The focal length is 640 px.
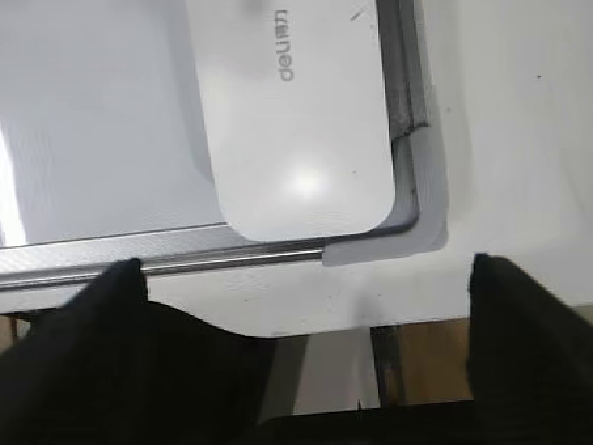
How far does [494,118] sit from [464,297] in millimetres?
74

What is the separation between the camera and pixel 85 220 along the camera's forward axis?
10.49 inches

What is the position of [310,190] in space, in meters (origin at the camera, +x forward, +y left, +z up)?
(0.217, -0.005, 0.011)

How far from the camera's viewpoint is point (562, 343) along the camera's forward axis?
0.086 metres

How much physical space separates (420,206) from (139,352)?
0.146 m

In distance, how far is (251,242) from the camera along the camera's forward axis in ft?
0.838

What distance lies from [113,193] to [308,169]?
0.092 metres

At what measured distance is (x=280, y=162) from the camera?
0.215 meters

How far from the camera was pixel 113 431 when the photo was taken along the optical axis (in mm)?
102

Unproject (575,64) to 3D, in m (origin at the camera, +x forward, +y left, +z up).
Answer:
(0.233, -0.103, 0.058)

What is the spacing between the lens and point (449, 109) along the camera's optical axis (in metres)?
0.243

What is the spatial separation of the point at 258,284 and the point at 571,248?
0.126 metres

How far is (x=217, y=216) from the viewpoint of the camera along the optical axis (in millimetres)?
258

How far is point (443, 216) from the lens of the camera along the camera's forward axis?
237 mm

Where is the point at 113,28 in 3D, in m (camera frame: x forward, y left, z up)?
(0.246, 0.071, 0.075)

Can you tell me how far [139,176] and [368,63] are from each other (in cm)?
10.8

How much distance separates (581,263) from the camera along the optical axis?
255 mm

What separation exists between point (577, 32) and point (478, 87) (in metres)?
0.040
